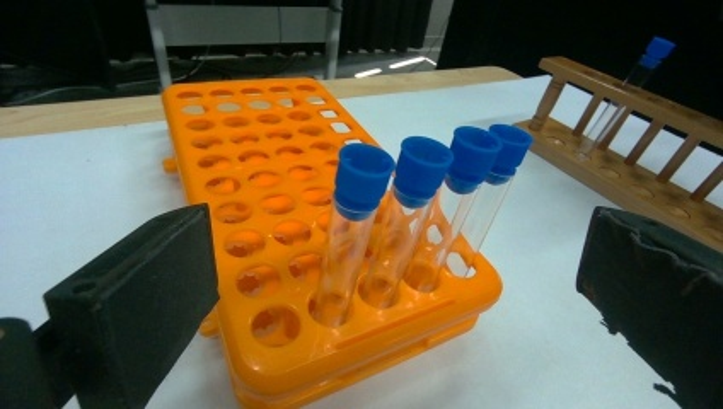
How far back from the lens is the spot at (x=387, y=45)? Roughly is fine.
Approximately 246 centimeters.
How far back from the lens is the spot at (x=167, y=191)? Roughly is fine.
Approximately 26 centimeters.
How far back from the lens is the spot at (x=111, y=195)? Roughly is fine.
Approximately 25 centimeters.
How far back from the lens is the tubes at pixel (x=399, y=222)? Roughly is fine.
Approximately 13 centimeters.
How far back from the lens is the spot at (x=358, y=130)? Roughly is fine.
Approximately 27 centimeters.
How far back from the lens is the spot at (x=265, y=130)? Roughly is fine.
Approximately 25 centimeters.
